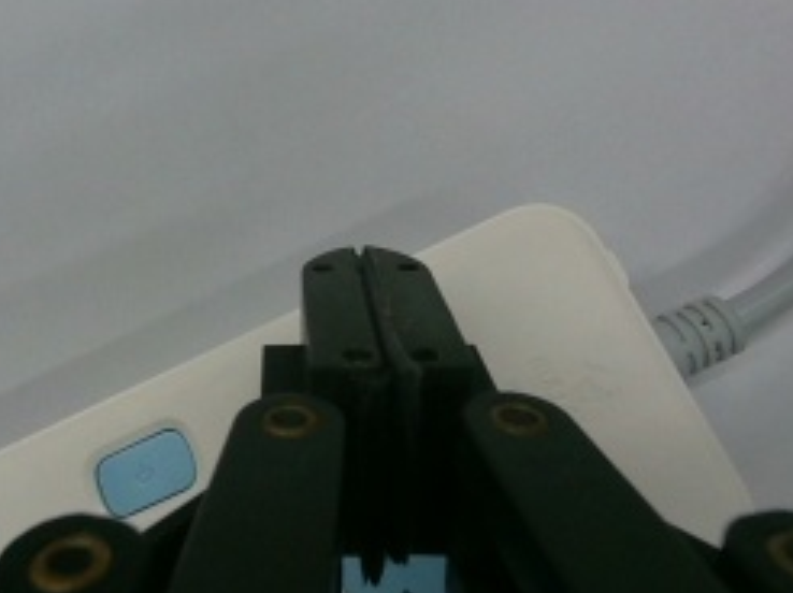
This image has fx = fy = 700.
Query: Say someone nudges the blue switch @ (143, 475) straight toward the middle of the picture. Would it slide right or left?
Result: Right
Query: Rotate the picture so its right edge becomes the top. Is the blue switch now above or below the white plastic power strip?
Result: Below
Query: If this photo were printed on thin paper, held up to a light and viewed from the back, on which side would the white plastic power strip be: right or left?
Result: Left
